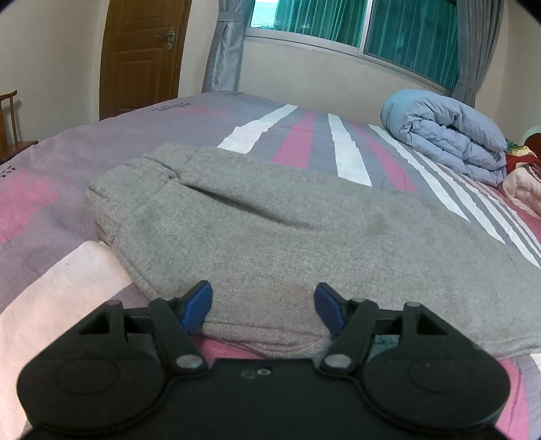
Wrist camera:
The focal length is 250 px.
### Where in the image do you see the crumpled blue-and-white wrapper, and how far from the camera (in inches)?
Not found

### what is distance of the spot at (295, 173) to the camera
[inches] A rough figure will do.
10 inches

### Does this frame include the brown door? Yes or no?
Yes

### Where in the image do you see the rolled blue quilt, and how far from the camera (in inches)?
(449, 135), 27 inches

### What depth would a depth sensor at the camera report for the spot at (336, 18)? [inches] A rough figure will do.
46 inches

